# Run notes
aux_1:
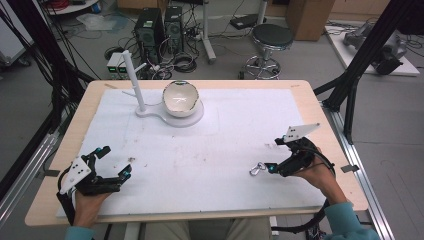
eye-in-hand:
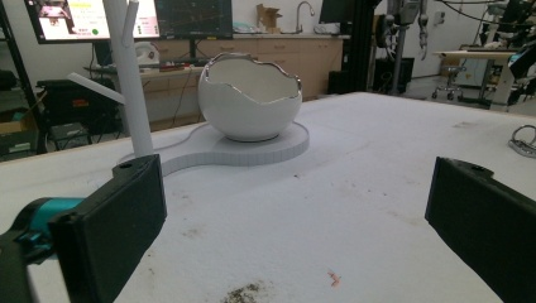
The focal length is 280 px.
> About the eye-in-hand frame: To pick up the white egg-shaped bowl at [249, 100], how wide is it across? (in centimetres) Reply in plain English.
To fit around the white egg-shaped bowl at [249, 100], the fingers should spread 12.3 cm.
